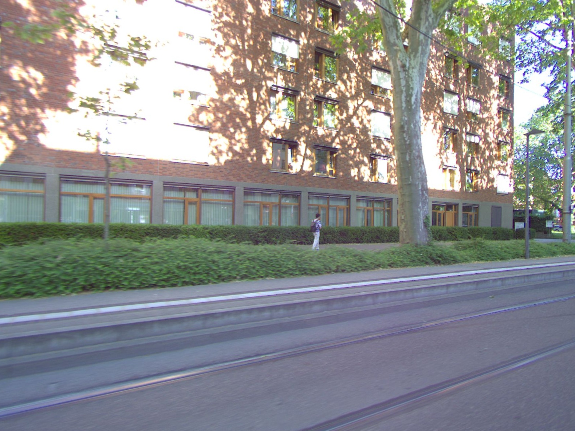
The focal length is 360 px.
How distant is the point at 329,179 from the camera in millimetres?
23817

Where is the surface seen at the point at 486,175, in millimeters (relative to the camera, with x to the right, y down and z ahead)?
(18424, -3571, 33967)

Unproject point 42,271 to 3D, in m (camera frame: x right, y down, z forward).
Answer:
(-4.00, 0.88, 5.71)

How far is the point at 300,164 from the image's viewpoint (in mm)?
22522

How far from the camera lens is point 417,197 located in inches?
435

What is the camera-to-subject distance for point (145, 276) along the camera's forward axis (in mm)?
6340

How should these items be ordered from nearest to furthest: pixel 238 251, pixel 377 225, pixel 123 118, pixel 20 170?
1. pixel 123 118
2. pixel 238 251
3. pixel 20 170
4. pixel 377 225

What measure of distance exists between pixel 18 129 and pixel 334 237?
16.6 m

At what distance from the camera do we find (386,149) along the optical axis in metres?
26.7

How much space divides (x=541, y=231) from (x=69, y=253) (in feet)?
154

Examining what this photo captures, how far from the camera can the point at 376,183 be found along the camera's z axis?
2614cm

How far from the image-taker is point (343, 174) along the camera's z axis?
24.5 m

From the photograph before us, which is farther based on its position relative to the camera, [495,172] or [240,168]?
[495,172]

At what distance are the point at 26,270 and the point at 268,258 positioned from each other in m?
4.45

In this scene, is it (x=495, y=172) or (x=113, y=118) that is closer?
(x=113, y=118)

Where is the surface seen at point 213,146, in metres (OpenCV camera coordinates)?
(-4.02, -3.57, 19.34)

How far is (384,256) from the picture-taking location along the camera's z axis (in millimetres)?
10189

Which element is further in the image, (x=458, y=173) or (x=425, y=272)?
(x=458, y=173)

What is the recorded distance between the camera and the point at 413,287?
6739 millimetres

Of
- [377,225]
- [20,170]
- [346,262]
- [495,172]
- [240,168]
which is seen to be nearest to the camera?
[346,262]

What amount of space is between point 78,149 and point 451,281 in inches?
624

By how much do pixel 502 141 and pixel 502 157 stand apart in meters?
1.49

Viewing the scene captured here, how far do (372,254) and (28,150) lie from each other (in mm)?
14653
